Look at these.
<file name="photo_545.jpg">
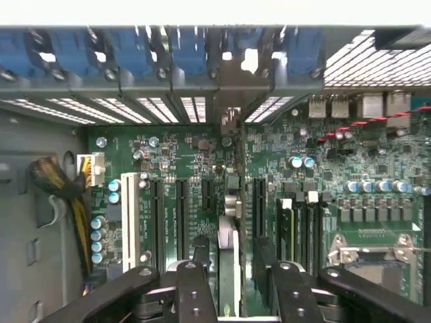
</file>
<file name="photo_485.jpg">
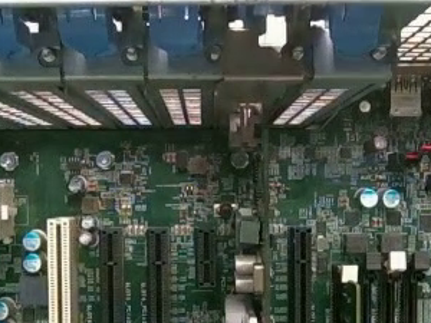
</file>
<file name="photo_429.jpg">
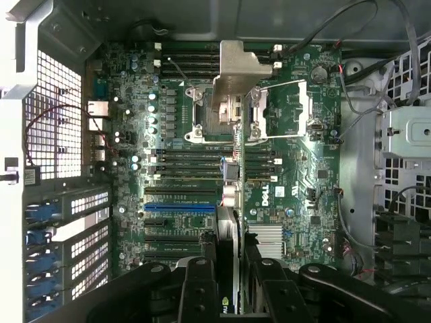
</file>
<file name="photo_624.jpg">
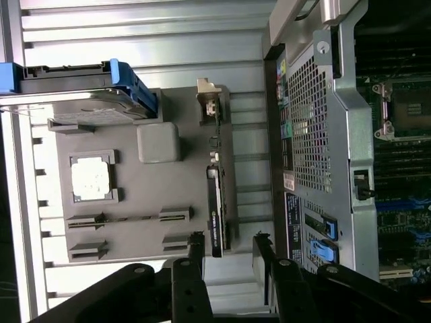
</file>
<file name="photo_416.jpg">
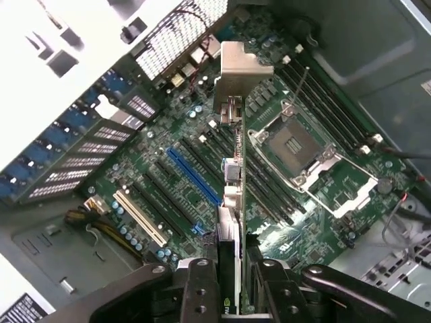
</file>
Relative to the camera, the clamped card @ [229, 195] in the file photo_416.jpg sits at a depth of 15.1 centimetres.
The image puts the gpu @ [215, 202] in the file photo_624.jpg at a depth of 25.8 centimetres.
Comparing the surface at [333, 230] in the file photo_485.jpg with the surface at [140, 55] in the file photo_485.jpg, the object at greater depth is the surface at [333, 230] in the file photo_485.jpg.
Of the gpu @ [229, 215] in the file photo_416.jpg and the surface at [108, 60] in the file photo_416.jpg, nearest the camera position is the gpu @ [229, 215] in the file photo_416.jpg.
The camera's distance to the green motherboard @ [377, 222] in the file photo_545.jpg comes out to 21.8 centimetres.
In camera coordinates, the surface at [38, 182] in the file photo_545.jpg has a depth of 14.4 centimetres.
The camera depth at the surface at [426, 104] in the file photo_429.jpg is 27.3 centimetres.
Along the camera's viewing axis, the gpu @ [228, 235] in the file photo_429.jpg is 14.2 centimetres out.
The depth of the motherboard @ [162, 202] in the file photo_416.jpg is 32.7 centimetres.
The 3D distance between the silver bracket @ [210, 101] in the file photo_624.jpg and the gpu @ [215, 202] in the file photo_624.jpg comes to 9.7 centimetres.
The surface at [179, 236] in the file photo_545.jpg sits 21.2 centimetres from the camera.
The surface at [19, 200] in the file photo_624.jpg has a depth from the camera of 33.8 centimetres.
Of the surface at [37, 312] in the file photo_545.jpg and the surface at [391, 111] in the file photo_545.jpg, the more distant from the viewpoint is the surface at [391, 111] in the file photo_545.jpg.
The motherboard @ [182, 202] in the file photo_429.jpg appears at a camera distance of 33.1 centimetres.
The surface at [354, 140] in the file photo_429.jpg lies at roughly 34.5 centimetres from the camera.
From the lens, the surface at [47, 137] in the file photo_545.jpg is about 16.8 centimetres away.
